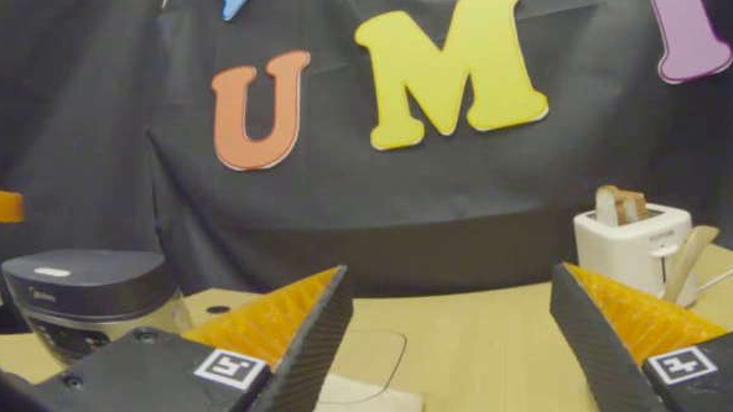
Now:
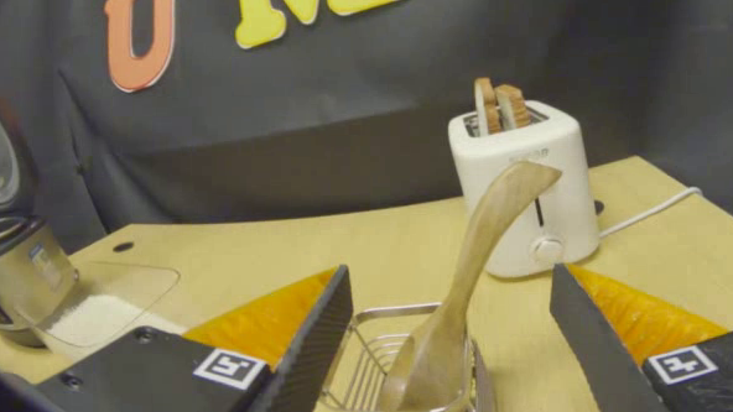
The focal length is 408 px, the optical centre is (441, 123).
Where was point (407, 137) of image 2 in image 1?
[531, 233]
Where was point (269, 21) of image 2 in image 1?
[407, 128]
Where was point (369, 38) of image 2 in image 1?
[502, 150]
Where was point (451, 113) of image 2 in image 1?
[573, 212]
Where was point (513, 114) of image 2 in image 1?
[634, 211]
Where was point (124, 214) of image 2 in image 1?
[201, 277]
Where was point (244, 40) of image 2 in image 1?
[379, 142]
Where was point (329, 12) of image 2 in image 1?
[468, 127]
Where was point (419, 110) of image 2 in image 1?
[544, 210]
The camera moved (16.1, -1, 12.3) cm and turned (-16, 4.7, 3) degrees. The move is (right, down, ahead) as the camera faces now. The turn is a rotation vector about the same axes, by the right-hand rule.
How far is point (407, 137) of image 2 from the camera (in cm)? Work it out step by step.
Same point in image 1: (531, 233)
Lens distortion: too large to triangulate
Depth ≈ 62.7 cm
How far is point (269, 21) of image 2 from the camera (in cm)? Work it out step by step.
Same point in image 1: (407, 128)
Lens distortion: too large to triangulate
Depth ≈ 63.5 cm
